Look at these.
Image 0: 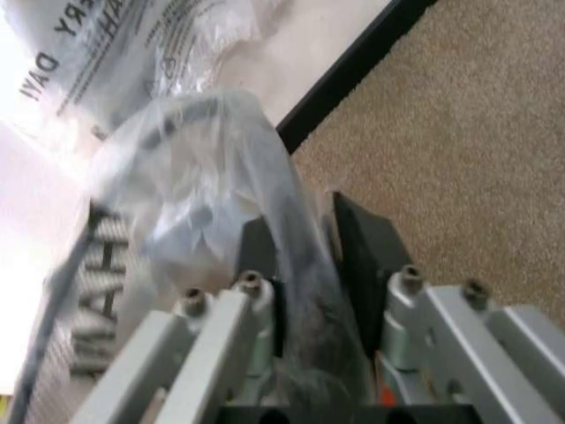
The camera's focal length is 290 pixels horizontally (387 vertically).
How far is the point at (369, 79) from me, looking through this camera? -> 445 millimetres.
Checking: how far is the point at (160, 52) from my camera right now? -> 317 millimetres.
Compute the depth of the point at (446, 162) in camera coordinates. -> 345 millimetres.
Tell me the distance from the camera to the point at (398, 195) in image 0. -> 367 millimetres.
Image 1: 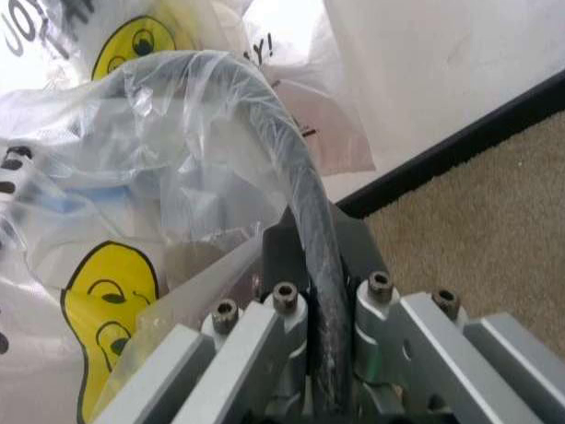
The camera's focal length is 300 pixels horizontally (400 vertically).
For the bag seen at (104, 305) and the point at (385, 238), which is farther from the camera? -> The point at (385, 238).
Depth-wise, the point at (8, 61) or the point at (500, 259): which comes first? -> The point at (8, 61).
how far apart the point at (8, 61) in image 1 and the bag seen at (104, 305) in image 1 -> 323 millimetres.
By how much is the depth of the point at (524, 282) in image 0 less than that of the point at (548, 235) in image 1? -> 132 millimetres.
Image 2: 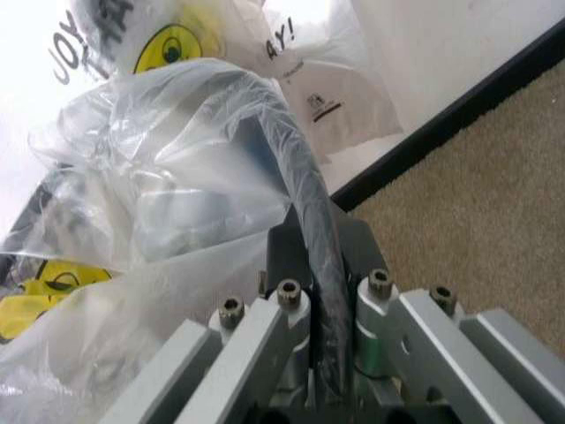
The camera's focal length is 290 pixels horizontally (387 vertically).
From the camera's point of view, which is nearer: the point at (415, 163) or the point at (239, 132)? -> The point at (239, 132).
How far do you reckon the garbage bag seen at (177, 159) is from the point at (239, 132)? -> 39 millimetres.
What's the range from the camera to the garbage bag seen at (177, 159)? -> 144 millimetres.
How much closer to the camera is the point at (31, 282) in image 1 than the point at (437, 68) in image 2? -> 280 millimetres.
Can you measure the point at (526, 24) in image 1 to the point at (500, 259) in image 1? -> 235 millimetres.
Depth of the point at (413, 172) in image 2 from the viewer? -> 515 millimetres.
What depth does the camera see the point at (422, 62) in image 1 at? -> 406 millimetres.
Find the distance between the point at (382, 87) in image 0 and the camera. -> 429 millimetres.
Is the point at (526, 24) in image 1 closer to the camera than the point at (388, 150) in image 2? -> Yes.
